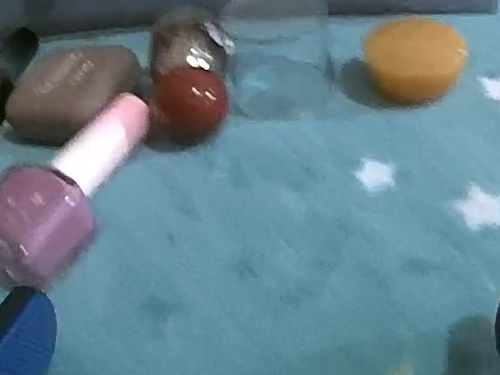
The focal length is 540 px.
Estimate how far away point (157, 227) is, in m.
0.16
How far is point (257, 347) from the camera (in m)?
0.12
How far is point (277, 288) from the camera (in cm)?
13.7
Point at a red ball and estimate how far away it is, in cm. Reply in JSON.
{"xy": [187, 101], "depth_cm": 17.4}
